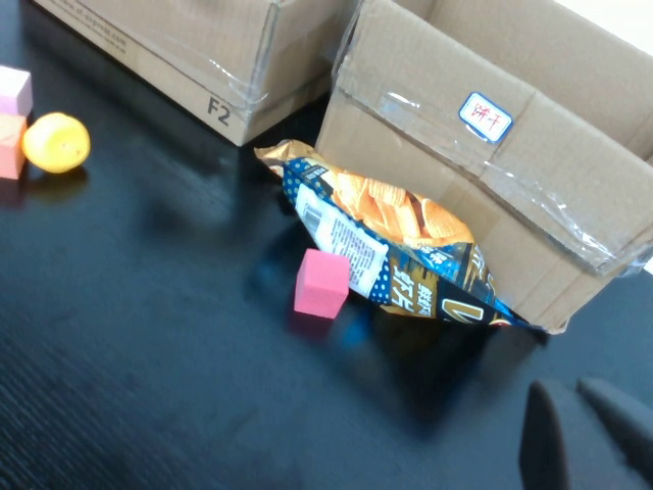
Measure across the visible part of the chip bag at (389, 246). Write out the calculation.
Actual size ≈ 9.7 cm
Opposite edges: (365, 296), (416, 194)
Size in the image = √((416 - 365)² + (296 - 194)²) = 114 px
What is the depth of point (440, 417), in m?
0.483
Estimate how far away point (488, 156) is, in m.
0.498
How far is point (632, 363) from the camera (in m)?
0.591
